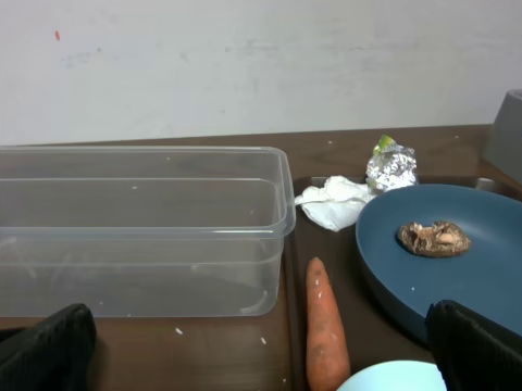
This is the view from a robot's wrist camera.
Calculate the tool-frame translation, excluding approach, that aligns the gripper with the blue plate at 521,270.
The gripper should go 9.4 inches right and 5.2 inches down.

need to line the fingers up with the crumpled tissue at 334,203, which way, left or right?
For the crumpled tissue at 334,203, it's right.

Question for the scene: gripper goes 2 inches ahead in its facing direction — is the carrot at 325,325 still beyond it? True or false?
True.

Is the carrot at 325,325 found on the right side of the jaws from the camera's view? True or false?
True.

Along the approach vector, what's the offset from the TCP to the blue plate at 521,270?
Still 7.5 inches.

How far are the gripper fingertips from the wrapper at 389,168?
It measures 14.9 inches.

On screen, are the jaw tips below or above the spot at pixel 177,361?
In the frame, the jaw tips are above the spot at pixel 177,361.

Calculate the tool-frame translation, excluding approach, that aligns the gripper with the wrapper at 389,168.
To line the gripper up with the wrapper at 389,168 in its own frame, it should move 6.1 inches right and 3.5 inches down.

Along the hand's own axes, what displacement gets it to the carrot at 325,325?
In the end effector's own frame, reaching the carrot at 325,325 takes a move of 1.8 inches right, 4.7 inches down and 4.5 inches forward.

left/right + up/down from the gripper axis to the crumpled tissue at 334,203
Go 3.2 inches right and 4.3 inches down.

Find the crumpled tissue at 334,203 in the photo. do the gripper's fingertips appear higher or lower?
The gripper's fingertips are lower in the photo.

